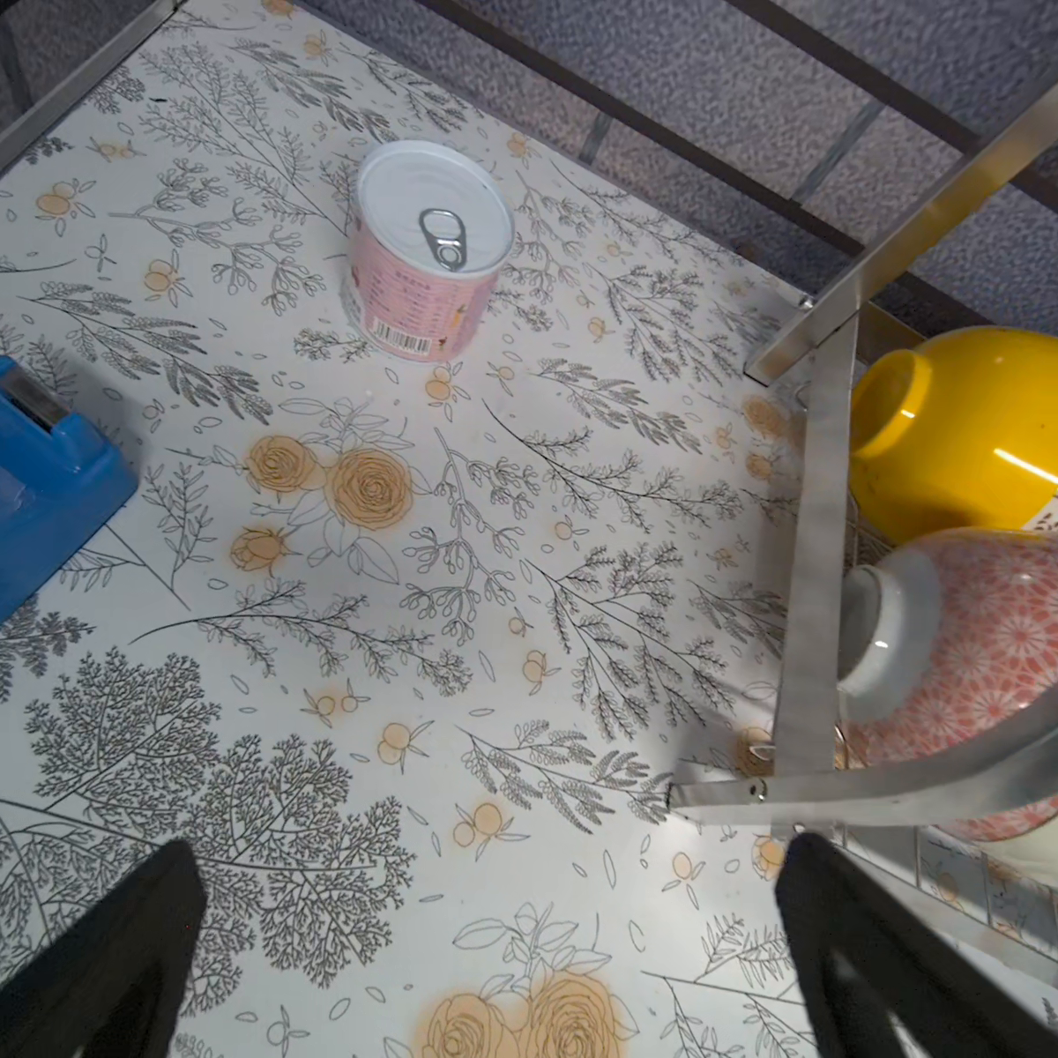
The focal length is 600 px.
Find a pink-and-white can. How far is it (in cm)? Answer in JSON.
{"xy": [426, 257], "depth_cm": 26.0}
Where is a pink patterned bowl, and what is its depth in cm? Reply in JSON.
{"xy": [994, 631], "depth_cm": 19.6}
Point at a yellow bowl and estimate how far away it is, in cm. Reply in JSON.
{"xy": [977, 430], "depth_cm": 25.4}
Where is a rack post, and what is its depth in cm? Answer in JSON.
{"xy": [812, 567], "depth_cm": 26.5}
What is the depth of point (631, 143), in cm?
43.7
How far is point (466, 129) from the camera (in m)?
0.39
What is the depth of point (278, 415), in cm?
27.5
